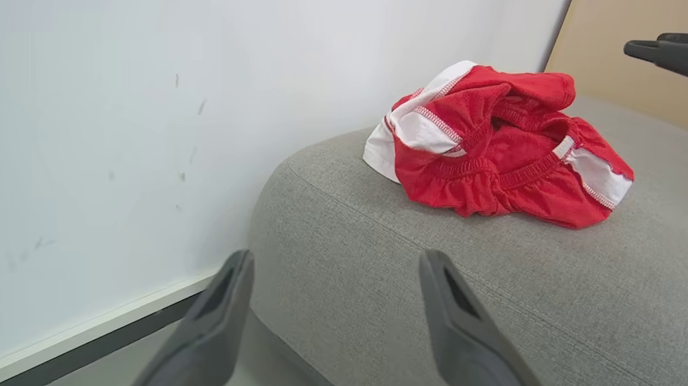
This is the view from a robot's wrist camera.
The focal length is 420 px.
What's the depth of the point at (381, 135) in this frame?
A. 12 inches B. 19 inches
B
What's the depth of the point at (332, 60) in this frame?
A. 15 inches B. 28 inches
B
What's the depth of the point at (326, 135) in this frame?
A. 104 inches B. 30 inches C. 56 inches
B
